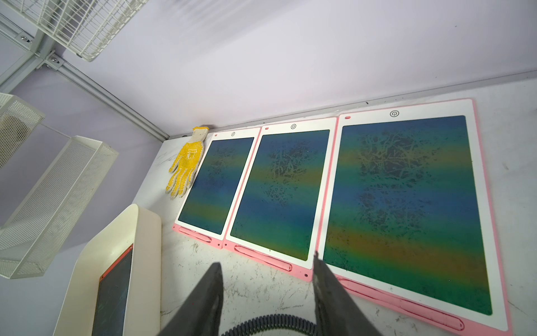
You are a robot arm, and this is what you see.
From fingertips to the tablet seen at 204,214, what's the distance? Tell me briefly.
=> About 15.6 in.
